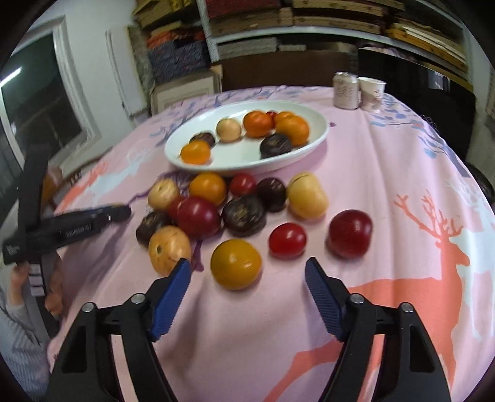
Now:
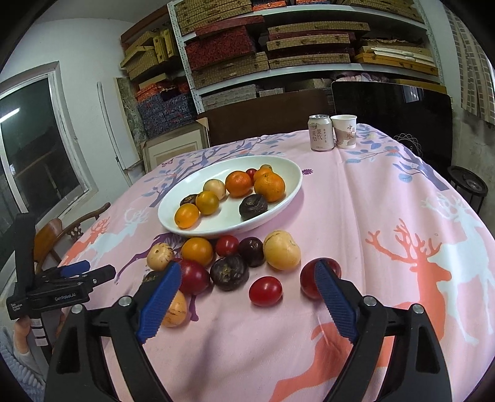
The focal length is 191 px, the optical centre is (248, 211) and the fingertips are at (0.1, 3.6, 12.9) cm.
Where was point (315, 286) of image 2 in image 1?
[345, 241]
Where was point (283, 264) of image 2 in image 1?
[309, 210]
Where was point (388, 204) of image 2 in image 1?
[414, 173]
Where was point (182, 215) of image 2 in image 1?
[191, 150]
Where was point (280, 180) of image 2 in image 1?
[305, 125]
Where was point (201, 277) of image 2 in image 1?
[211, 218]
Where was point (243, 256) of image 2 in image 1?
[262, 198]
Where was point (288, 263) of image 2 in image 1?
[315, 210]
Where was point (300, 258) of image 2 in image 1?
[327, 208]
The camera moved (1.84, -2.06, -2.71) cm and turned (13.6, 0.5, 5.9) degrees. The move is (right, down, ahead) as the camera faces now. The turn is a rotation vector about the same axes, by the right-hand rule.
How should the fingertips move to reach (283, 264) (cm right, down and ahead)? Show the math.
Match in image 1: (309, 210)
Lens distortion: small
Corrected for the turn = (309, 210) rotated by (-13.6, -0.5, -5.9) degrees = (311, 250)
Shift in x = 311 - 283 = 28 px
Pixels from centre = 311 - 248 = 63 px
Depth = (focal length * move right - pixels from centre * move ahead) / shift = (191 * 1.84 - 63 * (-2.71)) / 28 = (351.44 - (-170.73)) / 28 = 522.17 / 28 = 18.6 cm
Right of the camera ~ 3.5 cm
Down from the camera ~ 5.3 cm
Offset = (right, down, depth) - fingertips = (3.5, 5.3, 18.6) - (0.1, 3.6, 12.9) = (3.4, 1.7, 5.7) cm
Between the fingers? no
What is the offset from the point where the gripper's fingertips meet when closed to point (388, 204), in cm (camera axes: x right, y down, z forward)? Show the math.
Match in image 1: (414, 173)
Lens distortion: too large to triangulate
Estimated depth ~ 21.5 cm
Right of the camera ~ 19.5 cm
Down from the camera ~ -0.9 cm
Offset = (right, down, depth) - fingertips = (19.5, -0.9, 21.5) - (0.1, 3.6, 12.9) = (19.4, -4.5, 8.6) cm
Between the fingers? no
